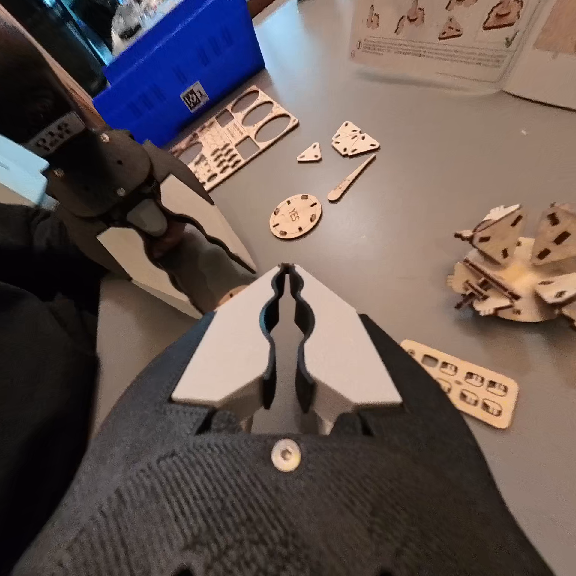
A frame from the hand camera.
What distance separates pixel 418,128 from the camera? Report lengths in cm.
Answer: 22.0
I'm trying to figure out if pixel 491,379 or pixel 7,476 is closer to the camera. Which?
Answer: pixel 491,379
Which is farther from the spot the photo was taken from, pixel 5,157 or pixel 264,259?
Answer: pixel 5,157
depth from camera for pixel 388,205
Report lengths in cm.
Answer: 19.8
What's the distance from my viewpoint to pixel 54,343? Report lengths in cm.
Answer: 24.7
